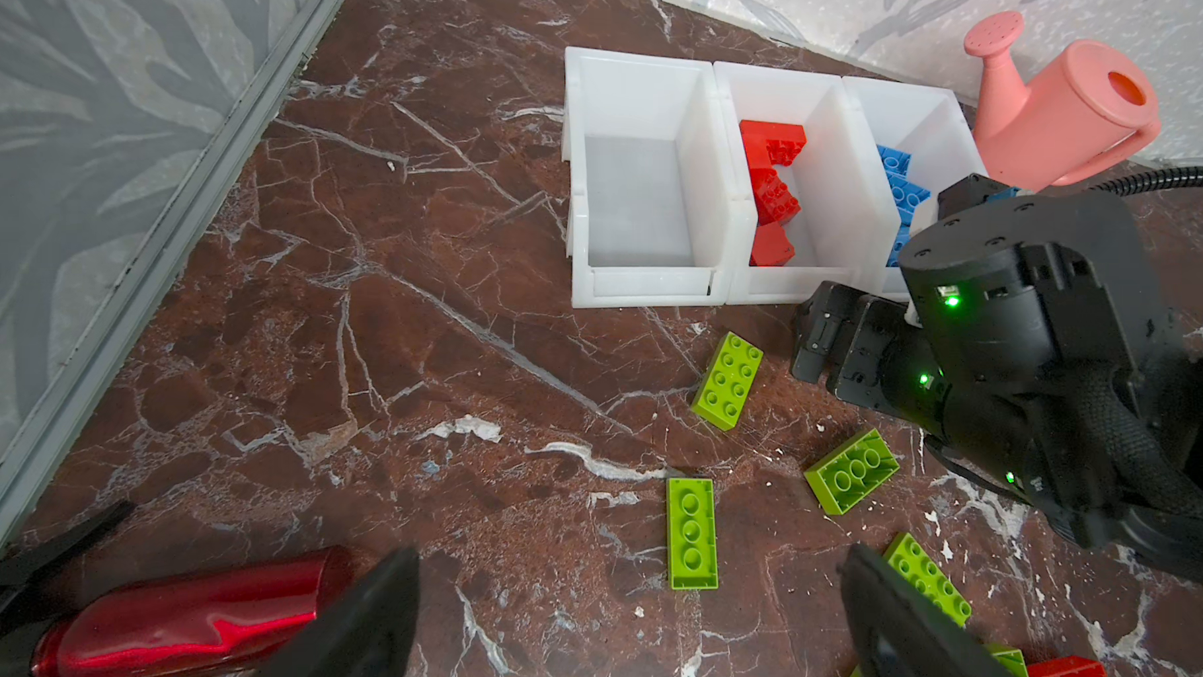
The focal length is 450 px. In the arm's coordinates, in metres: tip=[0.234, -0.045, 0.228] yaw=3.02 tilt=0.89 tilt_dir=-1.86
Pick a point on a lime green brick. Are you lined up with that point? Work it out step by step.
Lime green brick: pixel (735, 361)
Spot straight below the gripper: (557, 542)
Offset right in the image ≈ 0.129 m
Offset up in the image ≈ 0.117 m
Image right, in the arm's axes = (cos(yaw), sin(yaw)) = (cos(3.02), sin(3.02)) = (-0.993, 0.121)
Image up, in the arm's axes = (-sin(yaw), cos(yaw)) = (-0.121, -0.993)
Move = offset right × image right + offset up × image up = 0.129 × (-0.993, 0.121) + 0.117 × (-0.121, -0.993) = (-0.142, -0.101) m
Goal = tip + move = (0.234, -0.045) + (-0.142, -0.101) = (0.092, -0.146) m
Distance to move = √((-0.142)² + (-0.101)²) = 0.174 m
Lined up (within 0.02 m)? 0.174 ≥ 0.02, so no
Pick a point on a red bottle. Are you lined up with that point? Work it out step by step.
Red bottle: pixel (184, 628)
Spot straight below the gripper: (557, 542)
Offset right in the image ≈ -0.177 m
Offset up in the image ≈ -0.031 m
Image right, in the arm's axes = (cos(yaw), sin(yaw)) = (cos(3.02), sin(3.02)) = (-0.993, 0.121)
Image up, in the arm's axes = (-sin(yaw), cos(yaw)) = (-0.121, -0.993)
Move = offset right × image right + offset up × image up = -0.177 × (-0.993, 0.121) + (-0.031) × (-0.121, -0.993) = (0.180, 0.009) m
Goal = tip + move = (0.234, -0.045) + (0.180, 0.009) = (0.414, -0.036) m
Distance to move = √(0.180² + 0.009²) = 0.180 m
Lined up (within 0.02 m)? 0.180 ≥ 0.02, so no
